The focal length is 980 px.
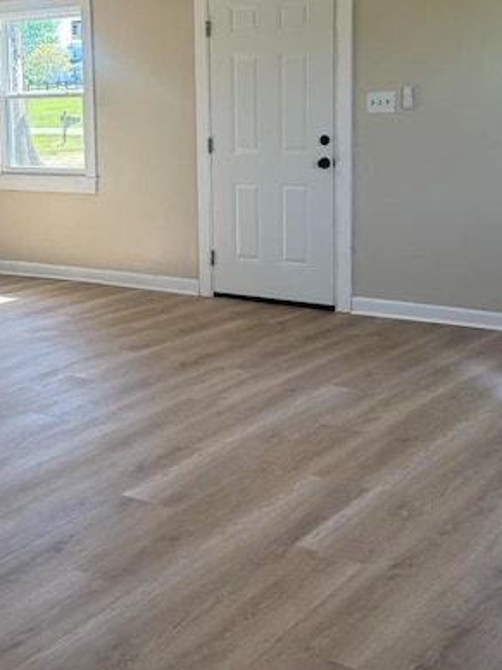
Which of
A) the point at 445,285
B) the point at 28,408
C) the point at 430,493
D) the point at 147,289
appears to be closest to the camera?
the point at 430,493

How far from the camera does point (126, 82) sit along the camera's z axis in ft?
21.9

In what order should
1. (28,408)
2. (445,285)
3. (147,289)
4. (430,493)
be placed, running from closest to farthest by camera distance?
(430,493)
(28,408)
(445,285)
(147,289)

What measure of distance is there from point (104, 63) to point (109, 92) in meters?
0.21

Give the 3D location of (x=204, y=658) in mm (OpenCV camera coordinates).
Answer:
(-120, 784, 2492)

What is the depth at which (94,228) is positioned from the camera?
7.13 meters

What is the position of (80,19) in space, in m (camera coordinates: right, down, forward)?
(-1.21, -2.25, 6.77)

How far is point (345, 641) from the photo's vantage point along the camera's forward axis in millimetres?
2589

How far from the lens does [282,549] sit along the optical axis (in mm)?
3051

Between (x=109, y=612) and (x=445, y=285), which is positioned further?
(x=445, y=285)

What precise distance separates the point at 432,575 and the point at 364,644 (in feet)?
1.38

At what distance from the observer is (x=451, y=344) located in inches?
210

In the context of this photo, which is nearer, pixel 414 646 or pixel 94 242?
pixel 414 646

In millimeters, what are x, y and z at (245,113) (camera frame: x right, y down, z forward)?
(-32, -1417, 6197)

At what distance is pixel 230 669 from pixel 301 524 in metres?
0.83

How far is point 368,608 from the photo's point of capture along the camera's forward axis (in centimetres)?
274

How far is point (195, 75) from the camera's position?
6.33 meters

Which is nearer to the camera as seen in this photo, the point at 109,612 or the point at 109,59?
the point at 109,612

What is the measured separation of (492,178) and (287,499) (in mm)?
2791

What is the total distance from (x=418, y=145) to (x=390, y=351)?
4.16 ft

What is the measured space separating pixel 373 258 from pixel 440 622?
11.5 ft

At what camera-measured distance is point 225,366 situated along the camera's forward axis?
4.99m

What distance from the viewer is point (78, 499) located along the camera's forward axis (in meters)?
3.38
